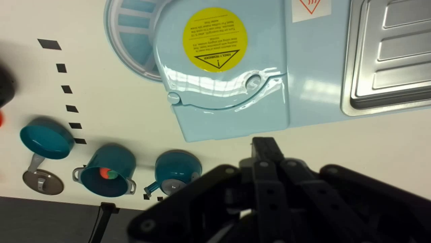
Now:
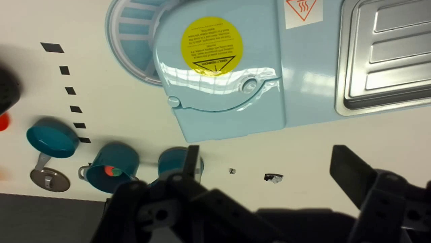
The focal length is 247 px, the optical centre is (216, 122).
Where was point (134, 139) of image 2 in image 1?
[131, 141]
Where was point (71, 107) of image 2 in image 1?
[67, 106]
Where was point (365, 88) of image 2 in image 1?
[372, 87]
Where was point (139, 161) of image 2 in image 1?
[136, 164]
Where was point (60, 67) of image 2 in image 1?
[57, 65]
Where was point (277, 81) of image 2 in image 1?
[282, 78]
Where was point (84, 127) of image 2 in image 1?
[80, 127]
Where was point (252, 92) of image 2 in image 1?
[255, 89]
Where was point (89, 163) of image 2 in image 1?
[83, 165]
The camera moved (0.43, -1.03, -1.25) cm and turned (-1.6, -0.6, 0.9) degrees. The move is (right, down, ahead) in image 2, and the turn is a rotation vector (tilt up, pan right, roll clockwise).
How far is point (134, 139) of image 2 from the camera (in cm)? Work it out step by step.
In image 1: (131, 141)
Lens distortion: small
Without the rotation = (131, 141) rotated by (1.6, 0.6, -0.9) degrees = (134, 135)
Disparity in y = 135 - 139 = -4 px, too small to triangulate
Estimated depth ≈ 63.2 cm
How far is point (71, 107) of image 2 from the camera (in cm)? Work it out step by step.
In image 1: (67, 106)
Lens distortion: small
Without the rotation = (67, 106) rotated by (1.6, 0.6, -0.9) degrees = (70, 101)
Disparity in y = 101 - 107 = -6 px, too small to triangulate
Estimated depth ≈ 57.5 cm
